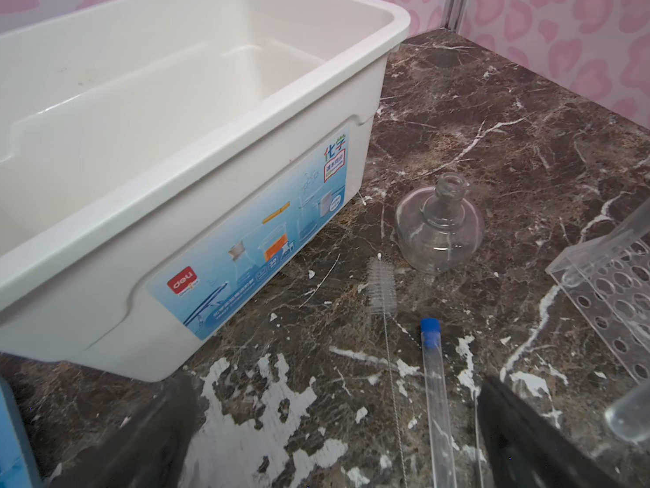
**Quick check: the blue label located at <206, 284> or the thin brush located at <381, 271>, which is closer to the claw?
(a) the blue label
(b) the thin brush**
a

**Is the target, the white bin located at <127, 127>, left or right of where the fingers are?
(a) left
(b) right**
a

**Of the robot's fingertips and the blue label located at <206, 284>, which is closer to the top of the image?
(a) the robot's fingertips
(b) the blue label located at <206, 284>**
b

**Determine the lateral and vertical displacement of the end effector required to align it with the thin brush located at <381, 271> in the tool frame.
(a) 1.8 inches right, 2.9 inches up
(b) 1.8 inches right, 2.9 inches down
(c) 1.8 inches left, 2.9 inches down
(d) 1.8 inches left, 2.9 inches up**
b

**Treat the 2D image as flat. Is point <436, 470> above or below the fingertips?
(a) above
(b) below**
b

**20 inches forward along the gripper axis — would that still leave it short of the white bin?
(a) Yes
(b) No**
b

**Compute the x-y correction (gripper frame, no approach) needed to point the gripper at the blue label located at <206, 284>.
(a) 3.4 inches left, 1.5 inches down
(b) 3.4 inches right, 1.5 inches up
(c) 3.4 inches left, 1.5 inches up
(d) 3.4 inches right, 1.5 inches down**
a

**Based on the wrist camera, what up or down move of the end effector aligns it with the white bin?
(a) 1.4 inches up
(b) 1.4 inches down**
a

